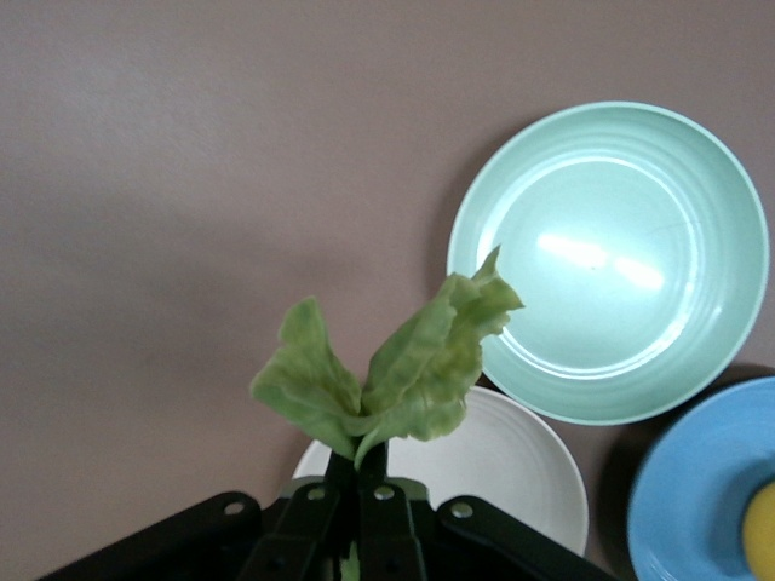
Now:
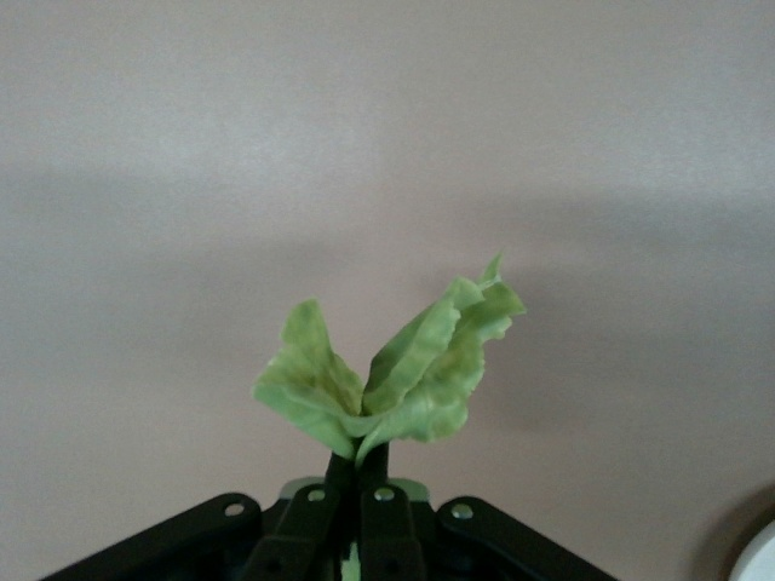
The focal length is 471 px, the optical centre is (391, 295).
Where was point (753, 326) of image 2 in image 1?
[367, 194]
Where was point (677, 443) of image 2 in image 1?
[282, 311]
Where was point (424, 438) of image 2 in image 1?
moved
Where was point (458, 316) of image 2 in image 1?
moved
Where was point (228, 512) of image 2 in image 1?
on the gripper
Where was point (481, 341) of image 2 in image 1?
moved
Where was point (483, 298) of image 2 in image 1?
moved
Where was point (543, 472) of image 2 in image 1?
[138, 317]
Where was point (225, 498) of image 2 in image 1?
on the gripper
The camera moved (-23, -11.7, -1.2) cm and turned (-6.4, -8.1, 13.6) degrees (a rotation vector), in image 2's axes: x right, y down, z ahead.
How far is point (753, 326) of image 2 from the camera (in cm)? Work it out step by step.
In image 1: (367, 194)
Lens distortion: small
With the camera's turn undone = (367, 194) rotated by (6.4, 8.1, -13.6) degrees = (403, 139)
Disparity in x = 403 - 753 = -350 px
Pixels from centre = 403 - 391 = 12 px
Depth = (focal length · move right - pixels from centre · move ahead) / disparity = (471 · (-23) - 12 · (-1.2)) / (-350) = (-10833 - (-14.4)) / (-350) = -10818.6 / (-350) = 30.9 cm
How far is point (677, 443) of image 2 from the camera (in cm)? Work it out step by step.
In image 1: (282, 311)
Lens distortion: small
With the camera's turn undone = (282, 311) rotated by (6.4, 8.1, -13.6) degrees = (350, 276)
Disparity in x = 350 - 677 = -327 px
Pixels from centre = 350 - 391 = -41 px
Depth = (focal length · move right - pixels from centre · move ahead) / disparity = (471 · (-23) - (-41) · (-1.2)) / (-327) = (-10833 - 49.2) / (-327) = -10882.2 / (-327) = 33.3 cm
